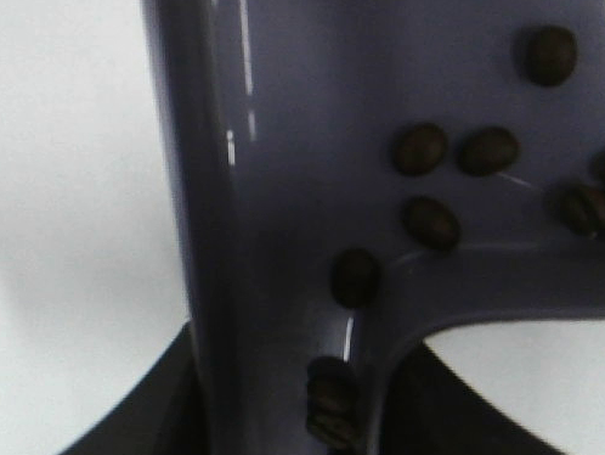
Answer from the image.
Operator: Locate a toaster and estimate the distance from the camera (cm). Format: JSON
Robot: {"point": null, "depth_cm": null}
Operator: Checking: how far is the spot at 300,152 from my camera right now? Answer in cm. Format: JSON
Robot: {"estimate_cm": 11.7}
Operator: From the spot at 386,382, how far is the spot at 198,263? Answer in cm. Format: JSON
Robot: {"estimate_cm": 4.5}
